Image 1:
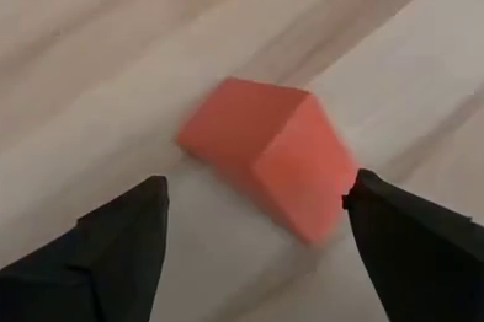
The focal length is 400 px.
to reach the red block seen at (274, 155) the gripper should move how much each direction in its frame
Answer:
Right 0.003 m; up 0.010 m; back 0.000 m
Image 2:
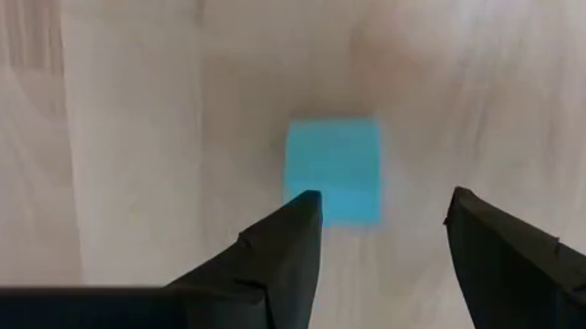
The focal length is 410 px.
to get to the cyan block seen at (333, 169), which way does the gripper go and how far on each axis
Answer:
Left 0.016 m; up 0.005 m; forward 0.012 m
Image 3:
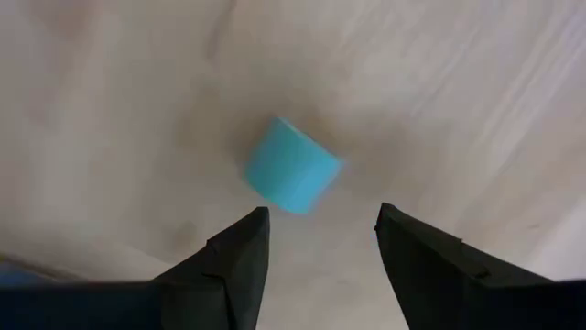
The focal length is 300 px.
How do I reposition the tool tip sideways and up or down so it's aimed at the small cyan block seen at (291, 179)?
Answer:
Left 0.012 m; up 0.008 m
